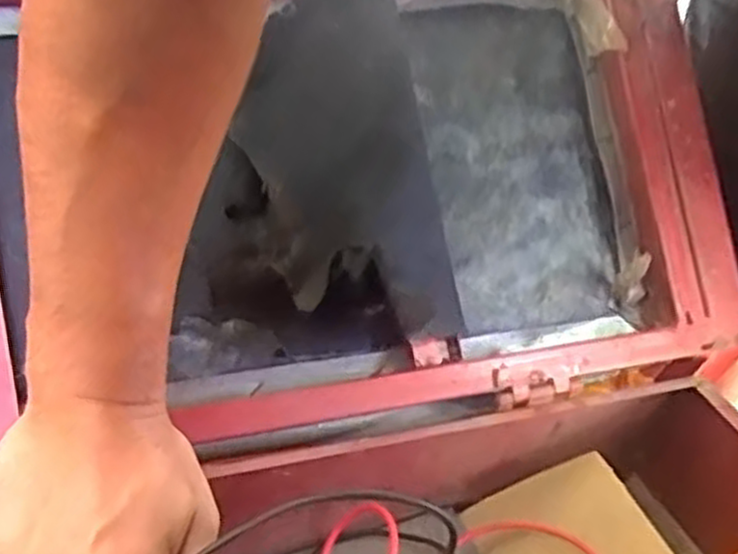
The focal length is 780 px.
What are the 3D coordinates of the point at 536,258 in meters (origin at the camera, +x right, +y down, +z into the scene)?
(0.098, -0.008, 0.511)

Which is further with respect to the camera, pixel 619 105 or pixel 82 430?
pixel 619 105

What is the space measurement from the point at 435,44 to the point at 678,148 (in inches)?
6.44

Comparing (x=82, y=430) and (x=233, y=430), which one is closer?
(x=82, y=430)

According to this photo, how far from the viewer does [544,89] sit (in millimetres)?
545

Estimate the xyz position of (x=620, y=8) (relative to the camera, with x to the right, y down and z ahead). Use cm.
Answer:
(14.9, -16.3, 55.0)

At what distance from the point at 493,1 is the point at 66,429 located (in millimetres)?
393

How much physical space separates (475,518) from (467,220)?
18.3 centimetres

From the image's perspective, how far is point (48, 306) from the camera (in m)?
0.300

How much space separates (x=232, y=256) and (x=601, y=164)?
0.252m

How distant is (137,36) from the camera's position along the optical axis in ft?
0.802

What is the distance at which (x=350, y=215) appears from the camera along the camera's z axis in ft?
1.408

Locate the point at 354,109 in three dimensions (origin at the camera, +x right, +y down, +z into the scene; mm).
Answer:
(-12, -92, 458)

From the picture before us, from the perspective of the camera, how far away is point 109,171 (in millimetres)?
271

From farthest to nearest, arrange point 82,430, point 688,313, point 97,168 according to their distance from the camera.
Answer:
point 688,313 → point 82,430 → point 97,168

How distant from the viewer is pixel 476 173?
509 mm

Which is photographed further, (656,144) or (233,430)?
(656,144)

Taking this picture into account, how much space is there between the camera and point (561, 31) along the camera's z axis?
554 mm

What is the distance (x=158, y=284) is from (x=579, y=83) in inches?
13.74

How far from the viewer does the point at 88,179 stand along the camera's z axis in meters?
0.271

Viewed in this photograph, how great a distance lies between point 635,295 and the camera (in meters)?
0.524

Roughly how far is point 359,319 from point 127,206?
0.646 ft

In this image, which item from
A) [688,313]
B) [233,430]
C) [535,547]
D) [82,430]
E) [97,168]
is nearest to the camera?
[97,168]
